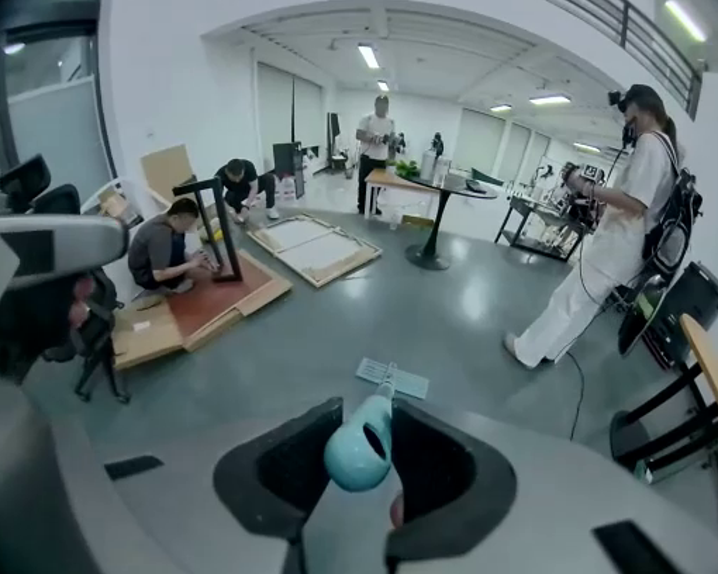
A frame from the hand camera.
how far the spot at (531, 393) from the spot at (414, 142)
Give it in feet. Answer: 22.5
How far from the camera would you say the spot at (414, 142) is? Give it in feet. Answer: 18.3
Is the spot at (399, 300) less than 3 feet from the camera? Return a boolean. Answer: false
